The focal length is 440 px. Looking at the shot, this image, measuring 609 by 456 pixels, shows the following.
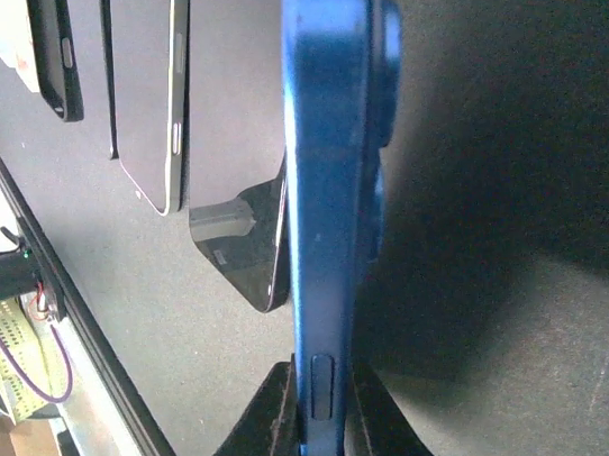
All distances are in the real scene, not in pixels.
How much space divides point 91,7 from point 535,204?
0.854 feet

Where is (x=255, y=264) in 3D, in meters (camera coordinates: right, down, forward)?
(-0.021, 0.016, 0.190)

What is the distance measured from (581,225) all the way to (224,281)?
0.167 m

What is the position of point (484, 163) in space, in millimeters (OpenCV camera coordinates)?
(43, -15, 105)

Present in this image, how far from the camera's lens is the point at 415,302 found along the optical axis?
13.2 cm

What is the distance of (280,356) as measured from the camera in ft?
0.654

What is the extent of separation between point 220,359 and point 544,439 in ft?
0.588

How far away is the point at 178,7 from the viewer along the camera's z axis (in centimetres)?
18.1

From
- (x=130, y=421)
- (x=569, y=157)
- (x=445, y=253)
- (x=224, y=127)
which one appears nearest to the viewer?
(x=569, y=157)

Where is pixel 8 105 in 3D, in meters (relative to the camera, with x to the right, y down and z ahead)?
(-0.384, -0.160, 0.567)

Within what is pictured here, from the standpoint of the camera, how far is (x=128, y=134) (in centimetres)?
25.6

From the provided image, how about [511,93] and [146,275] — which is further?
[146,275]

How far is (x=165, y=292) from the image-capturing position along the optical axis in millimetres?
292

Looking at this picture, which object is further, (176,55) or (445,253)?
(176,55)

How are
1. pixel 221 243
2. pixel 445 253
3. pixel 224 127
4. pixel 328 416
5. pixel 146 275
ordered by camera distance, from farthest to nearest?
pixel 146 275 > pixel 221 243 > pixel 224 127 > pixel 445 253 > pixel 328 416

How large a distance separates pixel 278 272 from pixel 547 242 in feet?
0.342

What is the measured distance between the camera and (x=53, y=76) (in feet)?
1.165

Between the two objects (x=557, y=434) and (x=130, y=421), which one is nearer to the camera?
(x=557, y=434)

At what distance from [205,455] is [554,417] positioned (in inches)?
10.75

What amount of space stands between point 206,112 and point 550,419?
6.36 inches

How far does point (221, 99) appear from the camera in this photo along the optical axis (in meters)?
0.175

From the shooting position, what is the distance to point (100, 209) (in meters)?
0.359

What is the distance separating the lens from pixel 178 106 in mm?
205
